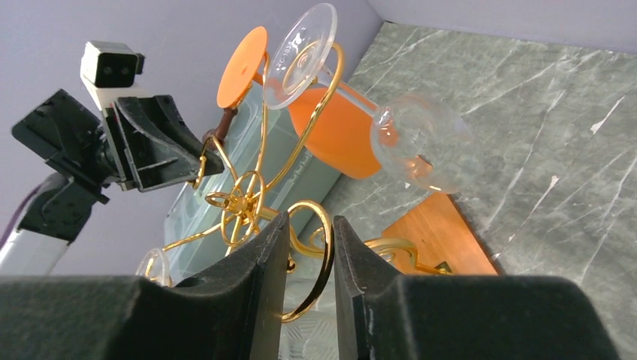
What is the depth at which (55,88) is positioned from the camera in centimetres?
56.0

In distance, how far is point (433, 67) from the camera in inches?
22.99

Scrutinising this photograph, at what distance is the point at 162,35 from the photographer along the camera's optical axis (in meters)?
0.59

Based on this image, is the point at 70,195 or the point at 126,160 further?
the point at 70,195

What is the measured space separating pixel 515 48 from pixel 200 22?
1.781 feet

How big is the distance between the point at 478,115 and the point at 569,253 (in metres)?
0.23

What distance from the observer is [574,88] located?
0.40 m

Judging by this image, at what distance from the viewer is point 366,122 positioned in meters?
0.32

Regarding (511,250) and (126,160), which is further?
(511,250)

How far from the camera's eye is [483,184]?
442mm

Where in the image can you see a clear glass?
(420, 139)

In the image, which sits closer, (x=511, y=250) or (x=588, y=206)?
(x=588, y=206)

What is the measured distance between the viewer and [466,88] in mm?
517

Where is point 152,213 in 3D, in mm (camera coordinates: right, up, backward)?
(-391, -80, -739)

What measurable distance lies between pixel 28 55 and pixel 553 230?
0.80m

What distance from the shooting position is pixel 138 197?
2.330ft

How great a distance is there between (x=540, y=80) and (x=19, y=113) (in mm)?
823

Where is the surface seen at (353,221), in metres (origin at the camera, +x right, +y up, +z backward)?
(0.054, -0.080, -0.602)
